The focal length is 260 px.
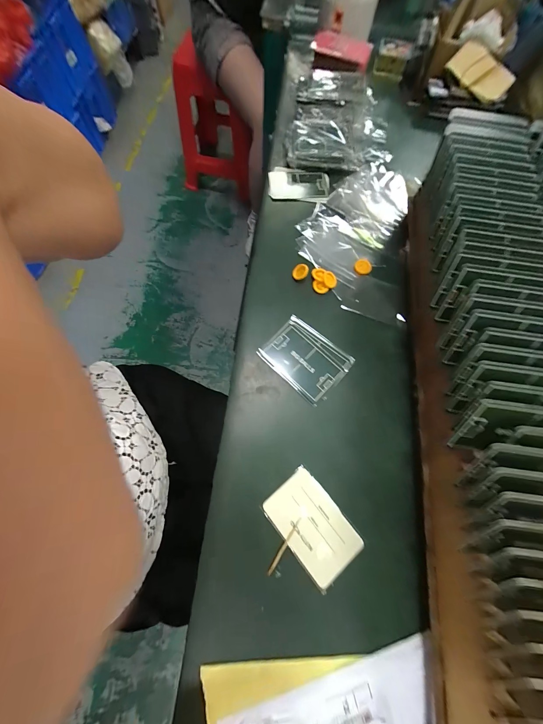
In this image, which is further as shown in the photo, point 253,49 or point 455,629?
point 253,49

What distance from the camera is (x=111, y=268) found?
1.212 metres

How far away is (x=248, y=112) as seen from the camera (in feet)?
3.811

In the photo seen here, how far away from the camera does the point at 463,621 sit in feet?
0.625

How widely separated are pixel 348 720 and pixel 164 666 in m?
0.948

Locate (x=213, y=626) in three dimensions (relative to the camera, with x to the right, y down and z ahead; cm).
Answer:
(-4.9, 22.1, 21.7)

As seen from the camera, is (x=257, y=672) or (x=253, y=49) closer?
(x=257, y=672)

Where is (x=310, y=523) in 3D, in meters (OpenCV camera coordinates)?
(0.036, 0.150, 0.242)

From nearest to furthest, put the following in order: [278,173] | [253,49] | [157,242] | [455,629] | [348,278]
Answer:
1. [455,629]
2. [348,278]
3. [278,173]
4. [253,49]
5. [157,242]

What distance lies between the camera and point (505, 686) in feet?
0.539

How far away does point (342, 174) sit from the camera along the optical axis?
389mm

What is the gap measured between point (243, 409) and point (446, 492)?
7.73 inches

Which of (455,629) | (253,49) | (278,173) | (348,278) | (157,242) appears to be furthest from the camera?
(157,242)

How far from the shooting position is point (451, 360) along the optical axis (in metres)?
0.224

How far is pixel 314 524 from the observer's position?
24.2cm

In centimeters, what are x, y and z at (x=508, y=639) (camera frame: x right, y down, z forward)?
(15.9, 18.6, 17.4)

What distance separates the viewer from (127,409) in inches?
13.83

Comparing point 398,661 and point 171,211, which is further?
point 171,211

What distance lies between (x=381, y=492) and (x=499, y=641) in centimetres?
11.1

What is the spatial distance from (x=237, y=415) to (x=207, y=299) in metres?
1.112

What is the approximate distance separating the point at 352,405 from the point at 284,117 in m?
0.468

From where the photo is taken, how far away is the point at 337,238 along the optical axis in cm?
34.6

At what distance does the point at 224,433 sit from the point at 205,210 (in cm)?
139.8
